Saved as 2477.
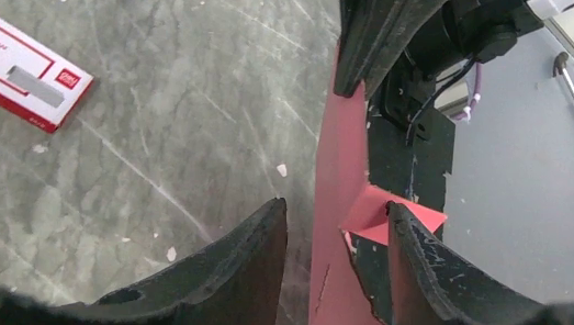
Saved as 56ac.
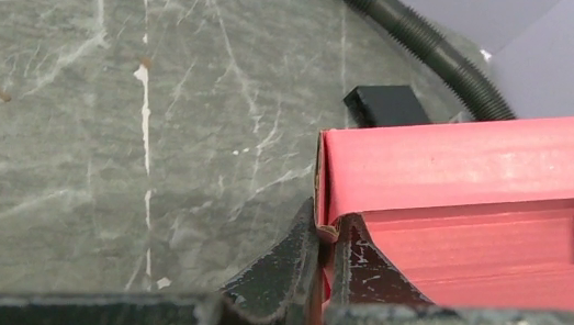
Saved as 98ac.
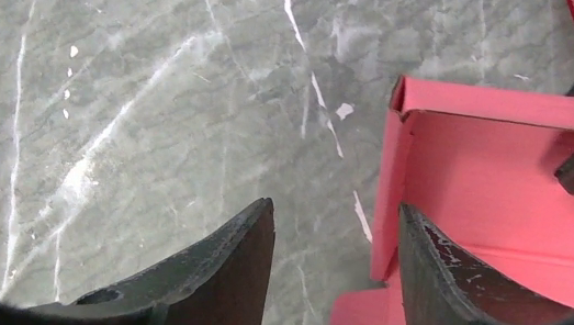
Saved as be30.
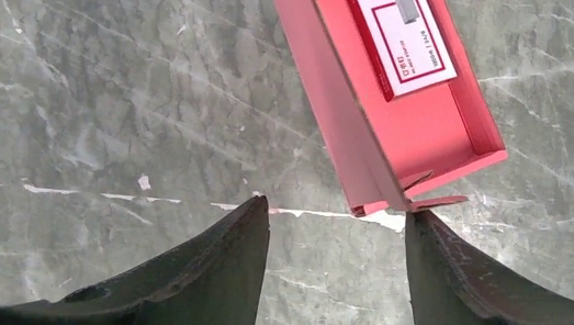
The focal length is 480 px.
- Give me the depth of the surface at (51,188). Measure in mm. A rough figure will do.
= 275
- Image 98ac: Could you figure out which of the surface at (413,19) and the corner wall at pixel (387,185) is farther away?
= surface at (413,19)
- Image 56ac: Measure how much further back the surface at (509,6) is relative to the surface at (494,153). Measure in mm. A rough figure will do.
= 656
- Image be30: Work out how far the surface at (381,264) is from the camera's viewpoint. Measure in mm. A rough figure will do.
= 265
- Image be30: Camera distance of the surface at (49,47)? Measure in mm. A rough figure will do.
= 275
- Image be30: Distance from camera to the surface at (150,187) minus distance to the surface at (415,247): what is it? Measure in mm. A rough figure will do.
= 156
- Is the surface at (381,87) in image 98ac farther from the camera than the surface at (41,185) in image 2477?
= no
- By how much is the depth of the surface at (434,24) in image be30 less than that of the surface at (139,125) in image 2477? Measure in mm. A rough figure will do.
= 72
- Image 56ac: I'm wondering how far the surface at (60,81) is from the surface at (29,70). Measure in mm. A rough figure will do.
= 19
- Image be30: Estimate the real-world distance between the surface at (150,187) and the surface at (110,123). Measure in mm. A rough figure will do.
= 41
